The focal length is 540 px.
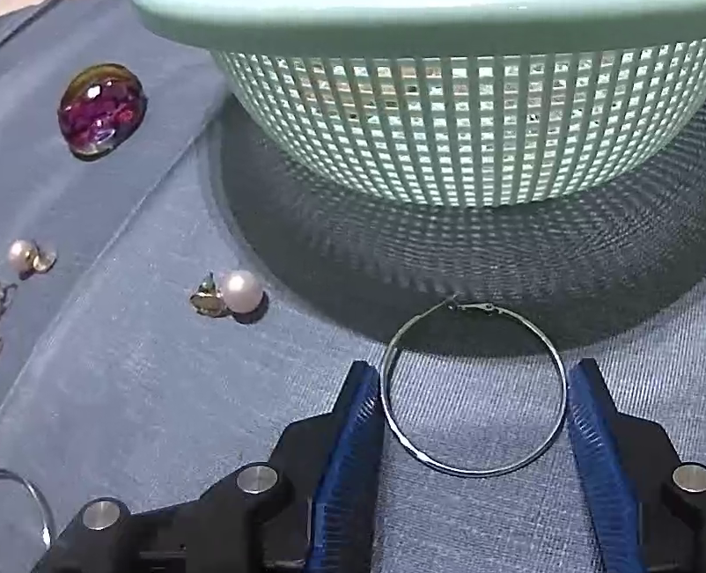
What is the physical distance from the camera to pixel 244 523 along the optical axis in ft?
0.24

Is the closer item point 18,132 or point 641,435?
point 641,435

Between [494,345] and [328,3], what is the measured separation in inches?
3.22

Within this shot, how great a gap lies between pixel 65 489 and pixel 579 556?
0.396 ft

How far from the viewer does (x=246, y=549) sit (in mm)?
68

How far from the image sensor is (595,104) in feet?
0.31

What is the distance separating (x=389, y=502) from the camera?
0.344 ft

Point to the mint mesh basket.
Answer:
(468, 11)

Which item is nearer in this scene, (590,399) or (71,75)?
(590,399)

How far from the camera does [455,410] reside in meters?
0.11

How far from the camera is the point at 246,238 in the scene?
158 mm

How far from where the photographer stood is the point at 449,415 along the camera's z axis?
4.46 inches

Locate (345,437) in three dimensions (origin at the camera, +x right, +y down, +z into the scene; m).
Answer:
(-0.002, 0.027, 0.094)

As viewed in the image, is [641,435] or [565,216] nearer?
[641,435]

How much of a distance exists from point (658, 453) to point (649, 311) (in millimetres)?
48

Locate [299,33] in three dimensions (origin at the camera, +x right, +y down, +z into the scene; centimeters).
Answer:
(-1.0, -3.9, 7.9)

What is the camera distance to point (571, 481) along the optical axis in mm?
97

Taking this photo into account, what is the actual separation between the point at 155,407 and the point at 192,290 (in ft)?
0.12
